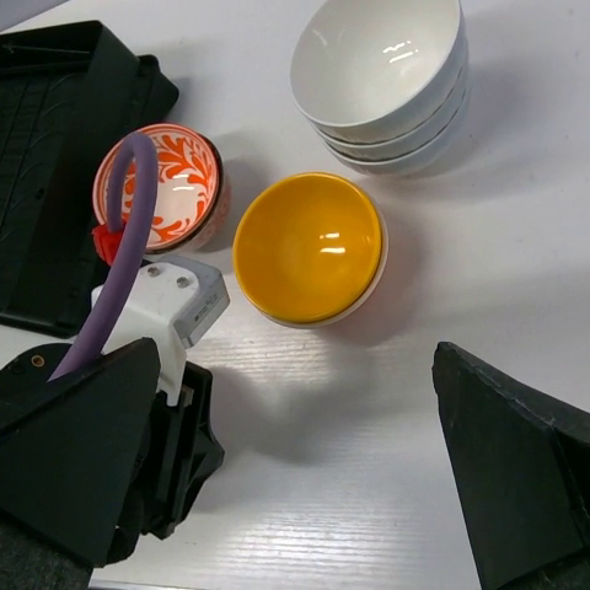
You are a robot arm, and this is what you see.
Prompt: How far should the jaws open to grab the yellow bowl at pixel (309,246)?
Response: 11.0 centimeters

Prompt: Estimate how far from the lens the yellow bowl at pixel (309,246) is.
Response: 38.2 centimeters

